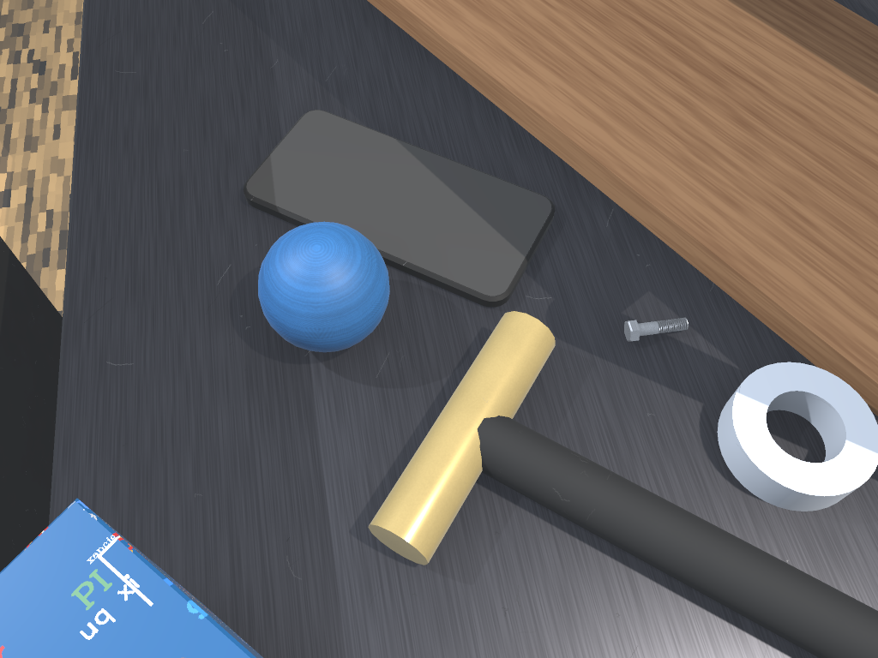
**please estimate depth for the ball at (323, 286)
Answer in inches.**
Roughly 12in.

**please estimate depth for the hammer at (598, 505)
Answer in inches.**
Roughly 11in.

**please estimate depth for the bolt at (653, 327)
Answer in inches.**
Roughly 14in.

**please estimate depth for point (805, 30)
Answer in inches.**
Roughly 18in.

**please estimate depth for point (213, 4)
Answer in inches.**
Roughly 19in.

**please estimate depth for point (50, 76)
Answer in inches.**
Roughly 58in.

**Find the distance between point (520, 187) and the camera. Answer in inches.**
Roughly 16in.

